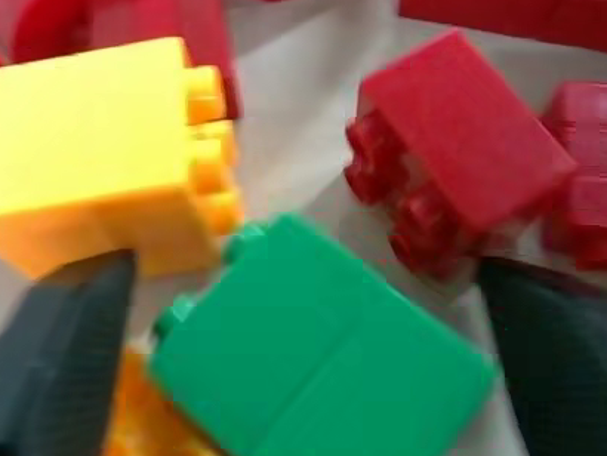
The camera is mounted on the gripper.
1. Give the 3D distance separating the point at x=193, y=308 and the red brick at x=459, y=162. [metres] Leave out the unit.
0.047
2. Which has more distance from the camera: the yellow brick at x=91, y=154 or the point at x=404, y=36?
point at x=404, y=36
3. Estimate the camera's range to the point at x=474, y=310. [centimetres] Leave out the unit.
11.1
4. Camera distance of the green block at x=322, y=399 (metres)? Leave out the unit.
0.081
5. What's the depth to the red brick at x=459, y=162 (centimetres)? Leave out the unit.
9.3
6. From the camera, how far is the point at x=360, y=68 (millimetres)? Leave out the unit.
131
